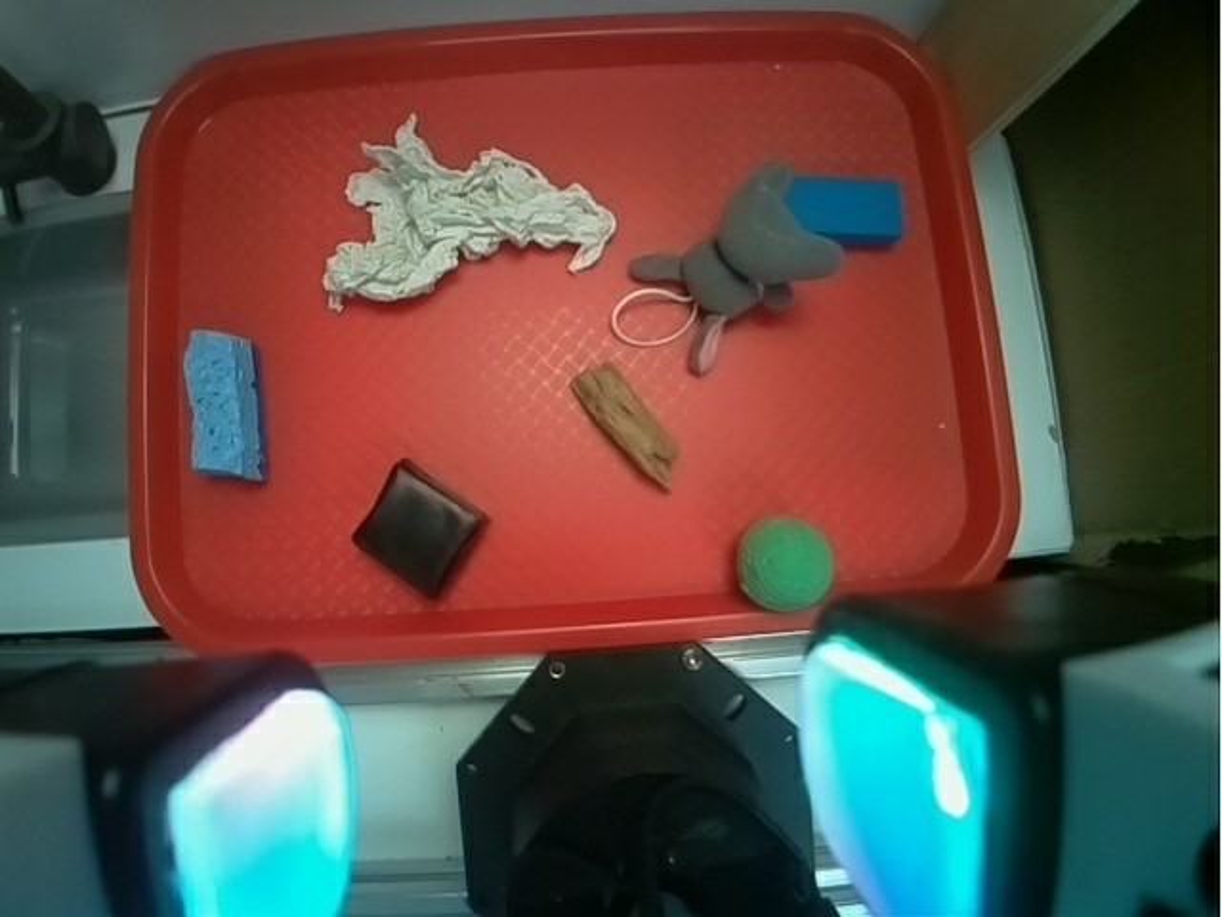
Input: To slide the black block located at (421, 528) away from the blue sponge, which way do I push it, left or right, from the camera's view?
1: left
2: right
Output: 2
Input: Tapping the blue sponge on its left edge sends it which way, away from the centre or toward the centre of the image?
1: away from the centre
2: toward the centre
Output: 2
